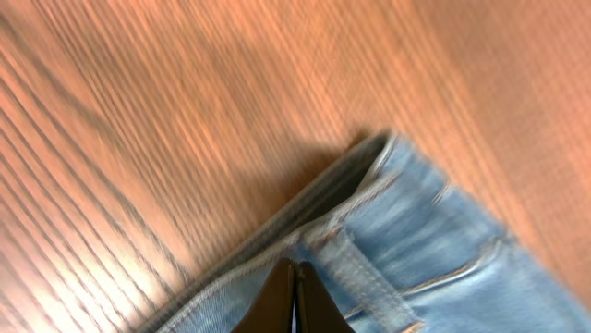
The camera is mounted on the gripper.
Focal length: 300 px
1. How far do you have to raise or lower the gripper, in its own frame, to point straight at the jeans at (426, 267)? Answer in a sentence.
Shift 4.3 cm down.
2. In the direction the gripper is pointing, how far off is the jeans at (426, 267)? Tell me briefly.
4.6 cm from the fingertips.
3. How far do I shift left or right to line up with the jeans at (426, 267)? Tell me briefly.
Probably 6.8 cm right.
